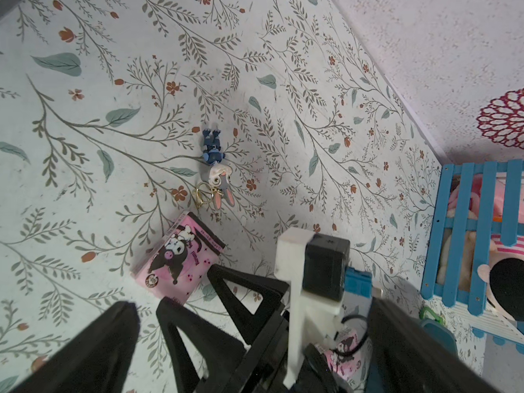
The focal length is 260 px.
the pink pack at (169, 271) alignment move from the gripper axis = 83 mm left / 98 mm down
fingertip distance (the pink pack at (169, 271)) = 169 mm
